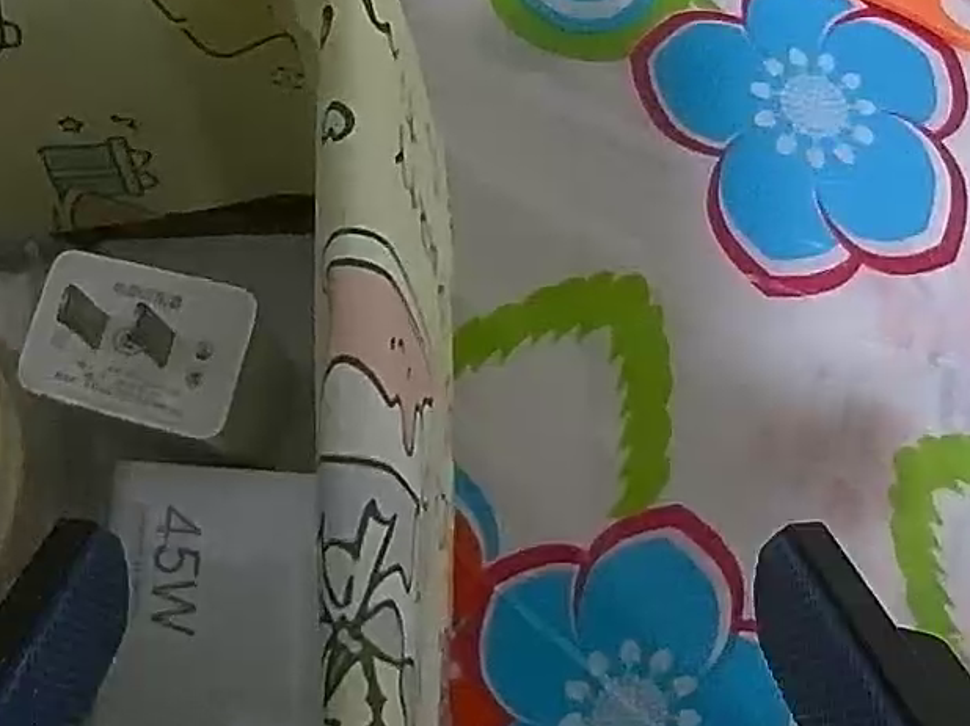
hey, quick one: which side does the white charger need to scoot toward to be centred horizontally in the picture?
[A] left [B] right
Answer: B
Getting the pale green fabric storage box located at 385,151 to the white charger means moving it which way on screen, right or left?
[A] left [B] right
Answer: A
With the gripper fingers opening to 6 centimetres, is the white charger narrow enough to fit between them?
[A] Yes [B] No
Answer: A
